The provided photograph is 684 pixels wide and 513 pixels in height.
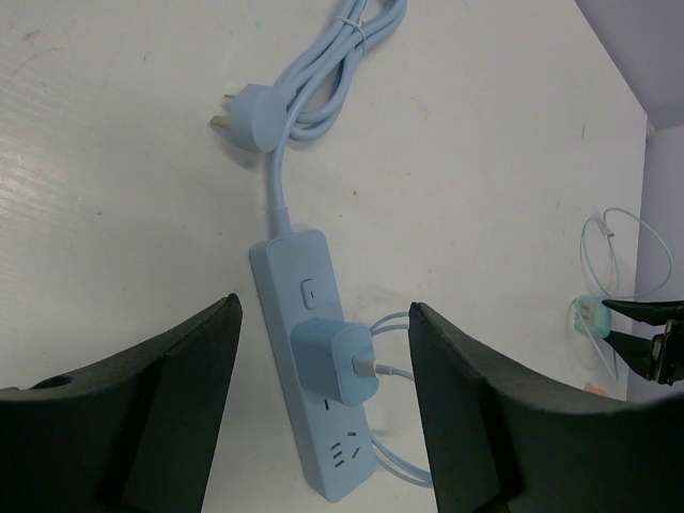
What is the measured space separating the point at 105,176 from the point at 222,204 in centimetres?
6.5

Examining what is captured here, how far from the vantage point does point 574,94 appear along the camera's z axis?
0.560 m

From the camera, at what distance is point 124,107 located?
0.222 meters

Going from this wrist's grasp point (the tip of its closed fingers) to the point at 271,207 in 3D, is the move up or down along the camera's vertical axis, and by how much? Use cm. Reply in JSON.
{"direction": "up", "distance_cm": 5.1}

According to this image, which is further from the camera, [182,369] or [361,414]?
[361,414]

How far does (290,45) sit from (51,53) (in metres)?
0.143

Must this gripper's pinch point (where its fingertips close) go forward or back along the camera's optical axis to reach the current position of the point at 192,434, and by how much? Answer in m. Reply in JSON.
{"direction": "back", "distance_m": 0.045}

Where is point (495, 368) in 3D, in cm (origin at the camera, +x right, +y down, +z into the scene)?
(3.2, 2.3, 8.7)

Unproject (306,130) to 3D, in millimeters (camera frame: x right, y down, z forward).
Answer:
(-22, -83, 270)

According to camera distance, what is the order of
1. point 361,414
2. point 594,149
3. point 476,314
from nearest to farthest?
point 361,414 → point 476,314 → point 594,149

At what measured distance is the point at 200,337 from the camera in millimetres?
107

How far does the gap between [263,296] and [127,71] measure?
146 mm

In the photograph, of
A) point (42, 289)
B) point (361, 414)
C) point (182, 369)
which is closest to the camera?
point (182, 369)

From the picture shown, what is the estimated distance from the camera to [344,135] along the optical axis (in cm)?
31.4

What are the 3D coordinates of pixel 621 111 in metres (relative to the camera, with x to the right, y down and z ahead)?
(0.454, -0.239, 0.668)

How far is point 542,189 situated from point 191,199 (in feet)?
1.373

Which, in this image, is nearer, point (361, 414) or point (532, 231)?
point (361, 414)

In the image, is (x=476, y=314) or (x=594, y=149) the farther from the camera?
(x=594, y=149)

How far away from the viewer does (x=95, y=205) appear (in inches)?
8.37

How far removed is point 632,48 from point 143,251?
0.760 metres

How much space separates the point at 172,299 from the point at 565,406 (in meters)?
0.217

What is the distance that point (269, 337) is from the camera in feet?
0.881

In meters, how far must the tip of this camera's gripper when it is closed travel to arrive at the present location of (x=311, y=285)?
0.110

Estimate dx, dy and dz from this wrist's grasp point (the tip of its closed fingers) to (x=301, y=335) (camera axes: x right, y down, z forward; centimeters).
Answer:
(-1.6, 2.6, 9.3)

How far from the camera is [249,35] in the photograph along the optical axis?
267mm

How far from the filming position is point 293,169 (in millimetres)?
286

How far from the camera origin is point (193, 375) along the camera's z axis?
0.340ft
